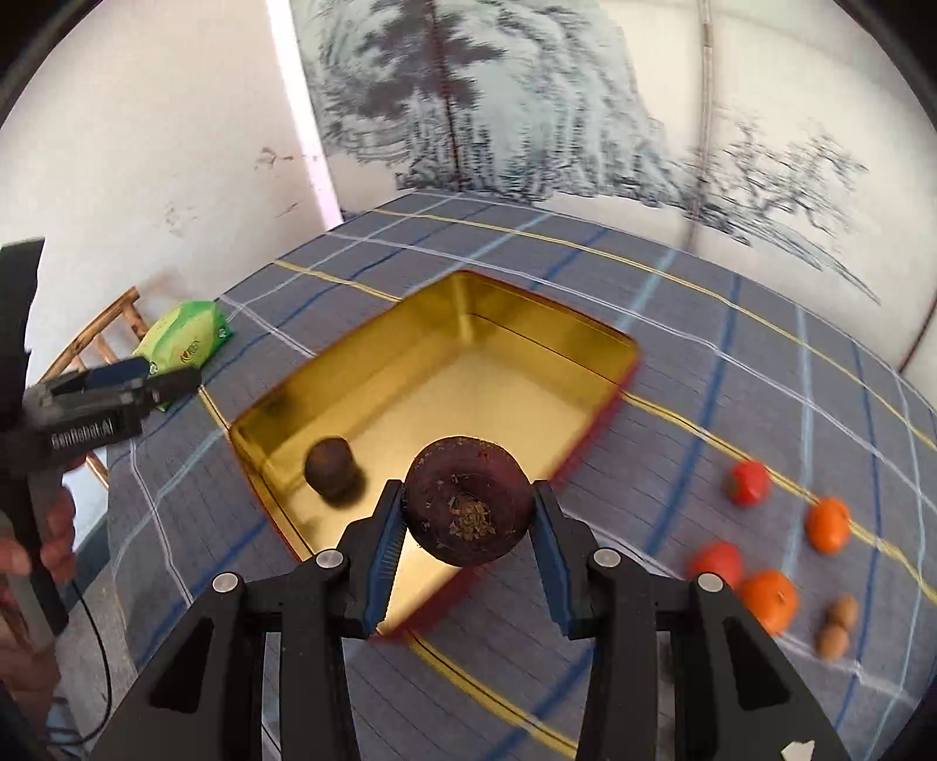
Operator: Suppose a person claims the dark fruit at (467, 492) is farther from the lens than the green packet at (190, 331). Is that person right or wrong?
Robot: Wrong
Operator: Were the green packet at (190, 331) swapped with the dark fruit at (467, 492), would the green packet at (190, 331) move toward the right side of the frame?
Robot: Yes
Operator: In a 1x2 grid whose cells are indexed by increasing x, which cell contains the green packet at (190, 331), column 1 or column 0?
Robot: Column 0
